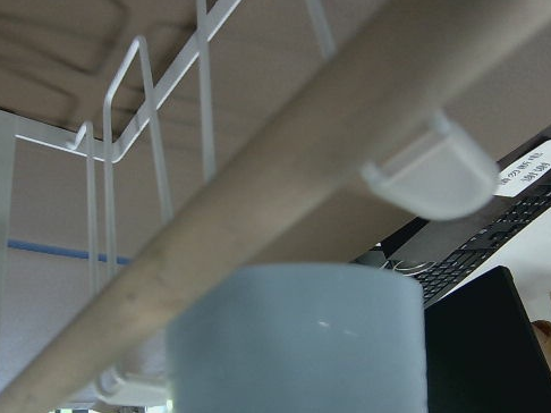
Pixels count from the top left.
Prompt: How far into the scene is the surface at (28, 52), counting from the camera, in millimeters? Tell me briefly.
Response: The surface at (28, 52) is at a depth of 241 millimetres.

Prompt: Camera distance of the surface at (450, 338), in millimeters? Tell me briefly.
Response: The z-distance from the camera to the surface at (450, 338) is 534 millimetres.

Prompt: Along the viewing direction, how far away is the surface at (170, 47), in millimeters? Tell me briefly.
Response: The distance from the camera to the surface at (170, 47) is 256 millimetres.

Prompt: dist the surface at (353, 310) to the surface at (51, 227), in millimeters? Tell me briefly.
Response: The surface at (51, 227) lies at a distance from the surface at (353, 310) of about 288 millimetres.

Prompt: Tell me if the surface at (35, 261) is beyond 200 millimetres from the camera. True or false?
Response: true

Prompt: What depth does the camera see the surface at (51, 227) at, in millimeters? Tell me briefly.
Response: In camera coordinates, the surface at (51, 227) has a depth of 355 millimetres.

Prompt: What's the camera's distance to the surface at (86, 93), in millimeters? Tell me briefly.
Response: The surface at (86, 93) sits 267 millimetres from the camera.

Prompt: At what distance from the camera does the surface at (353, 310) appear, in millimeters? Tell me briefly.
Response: From the viewpoint of this photo, the surface at (353, 310) is 126 millimetres away.

